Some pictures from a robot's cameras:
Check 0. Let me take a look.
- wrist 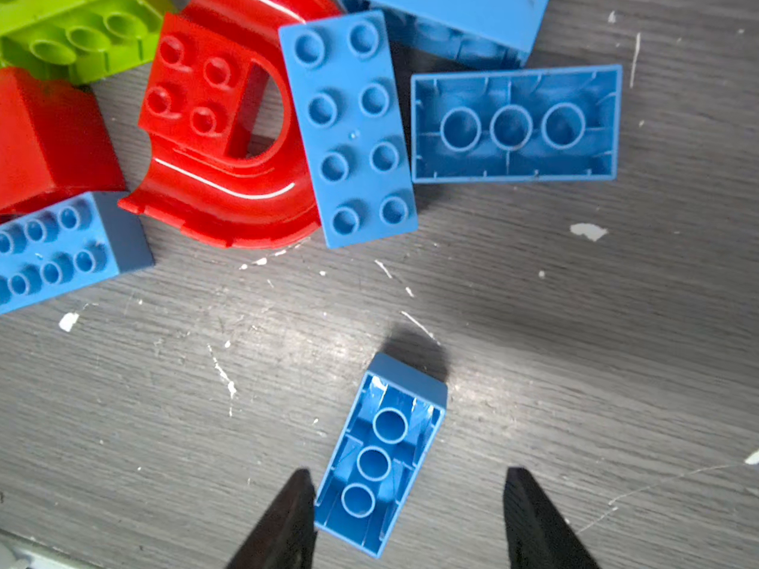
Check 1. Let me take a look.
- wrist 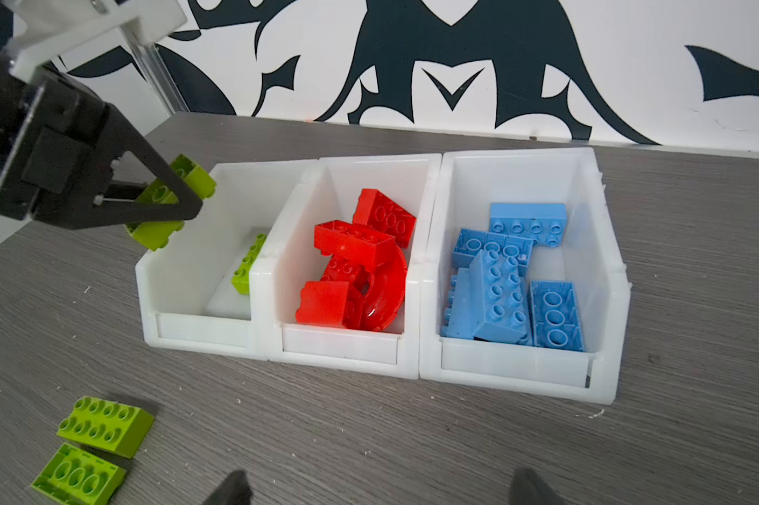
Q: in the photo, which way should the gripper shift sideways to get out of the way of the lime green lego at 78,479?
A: right
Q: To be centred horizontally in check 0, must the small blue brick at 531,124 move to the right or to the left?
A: left
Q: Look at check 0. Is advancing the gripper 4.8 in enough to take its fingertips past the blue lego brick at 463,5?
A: yep
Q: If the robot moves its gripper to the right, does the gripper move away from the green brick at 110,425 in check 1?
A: yep
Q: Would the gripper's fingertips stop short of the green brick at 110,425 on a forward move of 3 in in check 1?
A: yep
